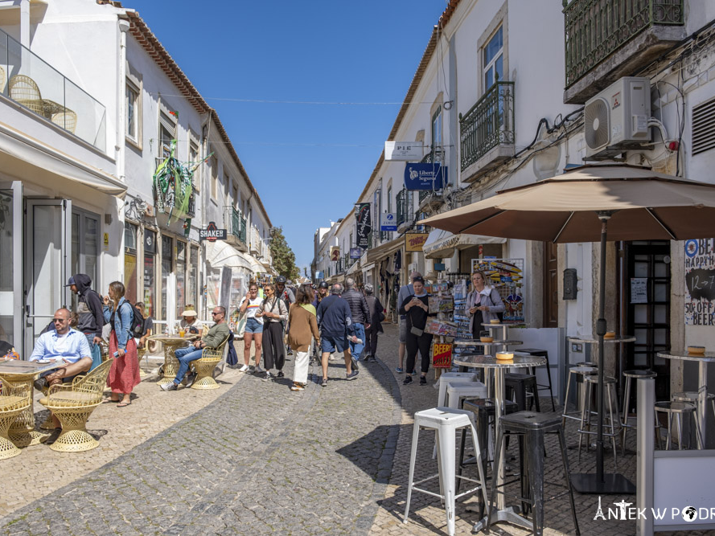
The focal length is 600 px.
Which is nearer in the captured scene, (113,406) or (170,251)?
(113,406)

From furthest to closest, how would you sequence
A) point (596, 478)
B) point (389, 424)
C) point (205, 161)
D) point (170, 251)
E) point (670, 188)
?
point (205, 161), point (170, 251), point (389, 424), point (596, 478), point (670, 188)

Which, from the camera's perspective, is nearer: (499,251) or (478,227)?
(478,227)

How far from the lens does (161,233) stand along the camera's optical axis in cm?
1510

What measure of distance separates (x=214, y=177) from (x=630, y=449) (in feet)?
61.3

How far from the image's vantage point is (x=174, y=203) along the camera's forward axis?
15.2m

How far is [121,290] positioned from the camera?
8.03 meters

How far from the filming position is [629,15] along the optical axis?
6209 millimetres

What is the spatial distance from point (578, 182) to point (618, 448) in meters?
3.03

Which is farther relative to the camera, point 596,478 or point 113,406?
point 113,406

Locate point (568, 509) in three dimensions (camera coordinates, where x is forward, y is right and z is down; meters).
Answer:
(4.20, 1.46, 1.68)

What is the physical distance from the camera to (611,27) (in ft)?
21.5

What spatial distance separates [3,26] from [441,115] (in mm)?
9840

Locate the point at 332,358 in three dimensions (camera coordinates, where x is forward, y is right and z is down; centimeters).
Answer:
(1339, -55, 199)

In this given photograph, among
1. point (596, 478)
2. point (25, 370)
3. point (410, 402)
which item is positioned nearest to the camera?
point (596, 478)

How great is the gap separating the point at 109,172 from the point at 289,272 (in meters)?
41.0

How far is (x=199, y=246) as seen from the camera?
1945 centimetres

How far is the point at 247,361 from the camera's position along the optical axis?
36.8 feet

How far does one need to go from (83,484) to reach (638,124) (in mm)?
6059

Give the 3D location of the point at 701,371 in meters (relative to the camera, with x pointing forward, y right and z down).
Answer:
(4.38, 2.50, 0.75)

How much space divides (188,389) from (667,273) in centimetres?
682

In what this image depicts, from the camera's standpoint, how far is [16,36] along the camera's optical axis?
35.7 feet

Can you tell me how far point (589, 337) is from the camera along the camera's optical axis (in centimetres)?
637
